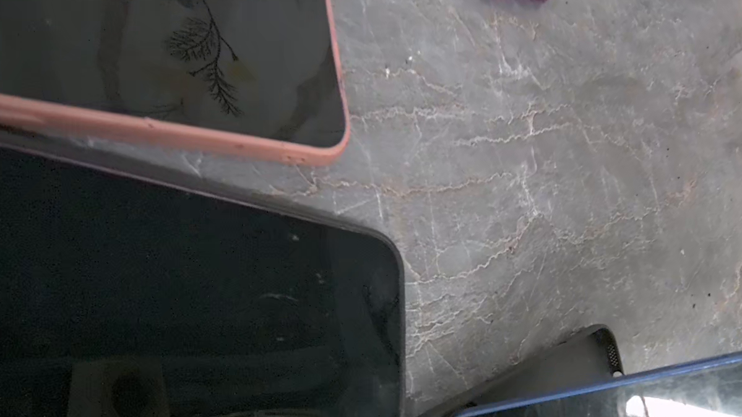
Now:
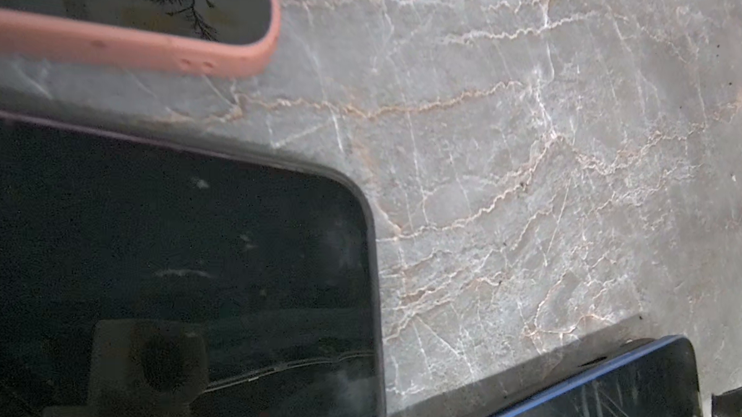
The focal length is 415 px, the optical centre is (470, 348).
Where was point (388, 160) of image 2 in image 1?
[414, 226]
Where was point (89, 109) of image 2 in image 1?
[222, 185]
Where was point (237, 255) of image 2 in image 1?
[312, 287]
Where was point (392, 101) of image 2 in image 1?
[418, 185]
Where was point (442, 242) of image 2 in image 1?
[449, 288]
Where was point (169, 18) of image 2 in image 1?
[282, 130]
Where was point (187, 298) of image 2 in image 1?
[279, 314]
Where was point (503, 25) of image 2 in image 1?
[499, 132]
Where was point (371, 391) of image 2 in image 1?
[395, 393]
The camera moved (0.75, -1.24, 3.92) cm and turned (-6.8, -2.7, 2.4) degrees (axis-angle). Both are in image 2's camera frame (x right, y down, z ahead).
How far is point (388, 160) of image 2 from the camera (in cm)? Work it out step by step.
Same point in image 1: (414, 226)
Lens distortion: small, but non-square pixels can throw off triangulation
Depth ≈ 12.9 cm
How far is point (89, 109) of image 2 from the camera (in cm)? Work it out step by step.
Same point in image 1: (222, 185)
Lens distortion: small, but non-square pixels can throw off triangulation
Depth ≈ 8.9 cm
